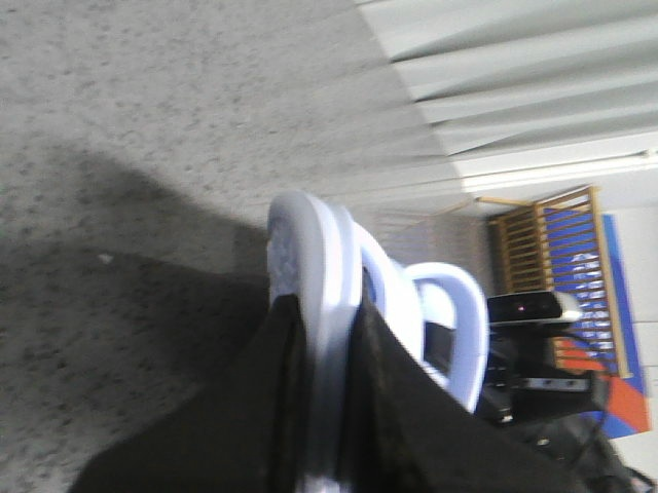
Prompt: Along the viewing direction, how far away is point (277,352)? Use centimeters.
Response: 9.2 cm.

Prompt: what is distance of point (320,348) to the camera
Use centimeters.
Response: 11.0 cm.

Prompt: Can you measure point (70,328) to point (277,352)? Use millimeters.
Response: 96 mm.

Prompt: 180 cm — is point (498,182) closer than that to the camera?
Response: Yes.

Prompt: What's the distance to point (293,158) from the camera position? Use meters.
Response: 0.320 m.

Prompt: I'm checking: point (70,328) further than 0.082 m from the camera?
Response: Yes.

